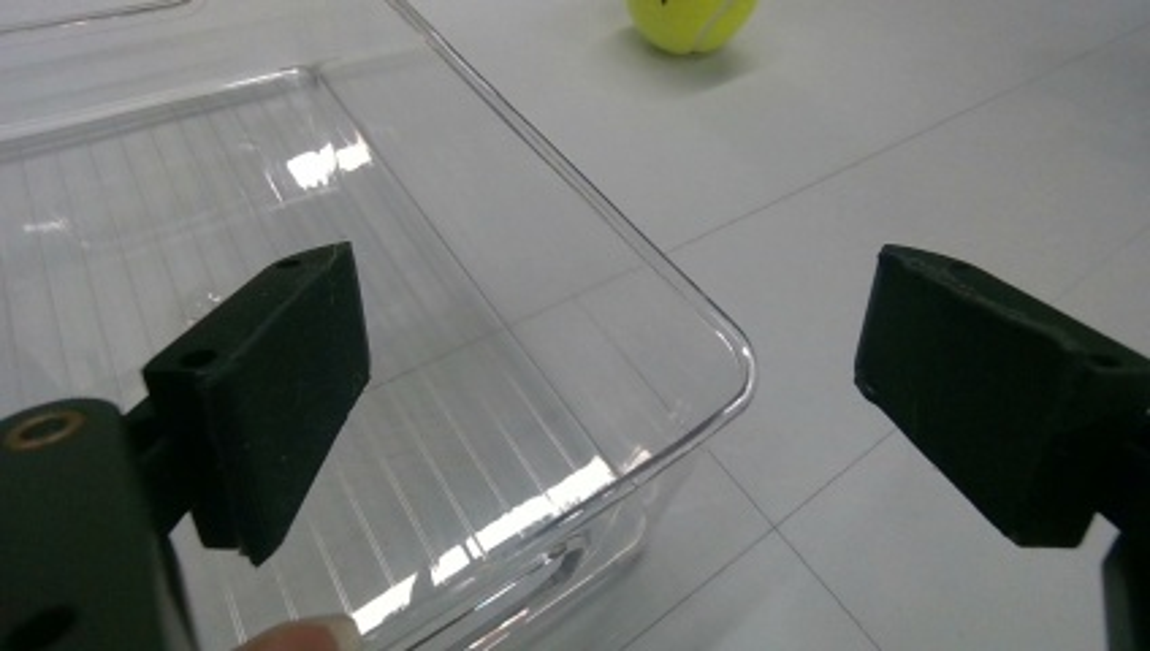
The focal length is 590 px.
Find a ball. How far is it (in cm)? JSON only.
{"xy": [684, 25], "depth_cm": 27.2}
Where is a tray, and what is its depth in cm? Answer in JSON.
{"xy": [565, 367], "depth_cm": 16.4}
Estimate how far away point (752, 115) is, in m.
0.27
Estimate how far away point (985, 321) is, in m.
0.07
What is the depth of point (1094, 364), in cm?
6.2
